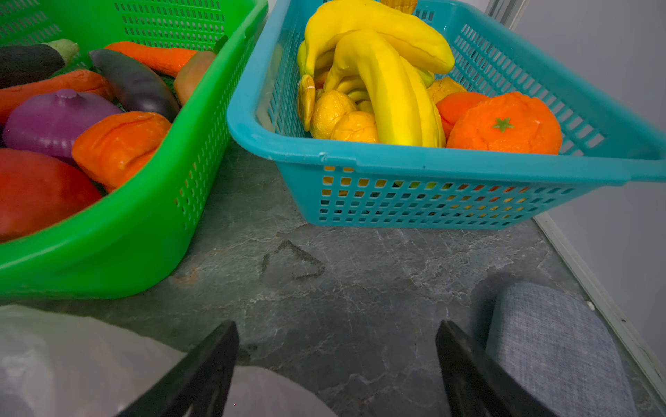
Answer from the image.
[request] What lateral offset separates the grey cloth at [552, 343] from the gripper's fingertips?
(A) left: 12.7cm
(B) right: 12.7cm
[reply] (B) right: 12.7cm
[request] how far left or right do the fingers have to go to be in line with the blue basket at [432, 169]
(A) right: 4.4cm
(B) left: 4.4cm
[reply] (A) right: 4.4cm
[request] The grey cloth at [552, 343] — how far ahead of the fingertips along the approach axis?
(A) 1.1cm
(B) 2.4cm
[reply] (B) 2.4cm
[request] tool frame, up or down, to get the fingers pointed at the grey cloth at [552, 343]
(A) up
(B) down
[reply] (B) down
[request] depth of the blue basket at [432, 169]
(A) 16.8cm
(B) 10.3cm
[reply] (B) 10.3cm
